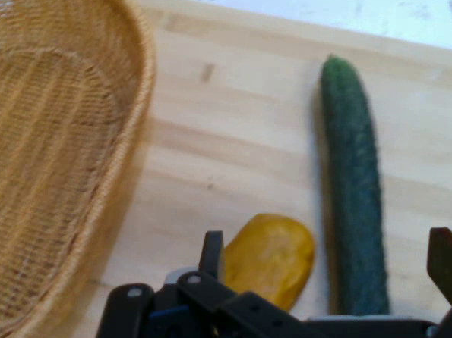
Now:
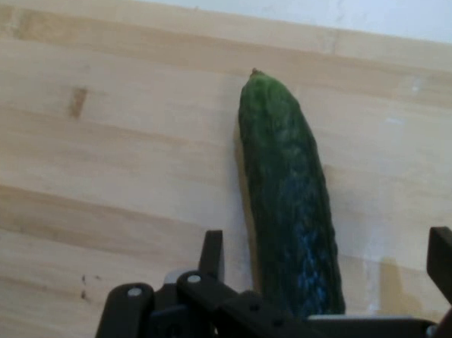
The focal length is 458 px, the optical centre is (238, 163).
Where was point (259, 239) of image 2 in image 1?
[331, 150]
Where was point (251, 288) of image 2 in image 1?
[321, 188]
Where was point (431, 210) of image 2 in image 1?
[443, 150]
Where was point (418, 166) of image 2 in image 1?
[435, 124]
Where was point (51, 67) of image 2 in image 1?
[190, 49]
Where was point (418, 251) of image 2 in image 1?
[433, 174]
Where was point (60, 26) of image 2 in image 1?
[196, 24]
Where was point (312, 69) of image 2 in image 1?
[366, 60]
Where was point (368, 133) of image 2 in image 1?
[402, 102]
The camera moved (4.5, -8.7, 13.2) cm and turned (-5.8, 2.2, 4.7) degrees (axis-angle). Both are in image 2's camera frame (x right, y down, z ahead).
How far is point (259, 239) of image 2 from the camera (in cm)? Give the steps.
Match in image 1: (331, 150)
Lens distortion: small
Without the rotation = (331, 150) rotated by (5.8, -2.2, -4.7) degrees = (310, 97)
Shift in y = 97 - 239 = -142 px
Pixels from centre = 97 - 163 = -66 px
Depth = (focal length * move down - pixels from centre * move ahead) / shift = (458 * (-8.7) - (-66) * 13.2) / (-142) = (-3984.6 - (-871.2)) / (-142) = -3113.4 / (-142) = 21.9 cm
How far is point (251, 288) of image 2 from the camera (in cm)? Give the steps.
Match in image 1: (321, 188)
Lens distortion: small
Without the rotation = (321, 188) rotated by (5.8, -2.2, -4.7) degrees = (303, 136)
Shift in y = 136 - 288 = -152 px
Pixels from centre = 136 - 163 = -27 px
Depth = (focal length * move down - pixels from centre * move ahead) / shift = (458 * (-8.7) - (-27) * 13.2) / (-152) = (-3984.6 - (-356.4)) / (-152) = -3628.2 / (-152) = 23.9 cm
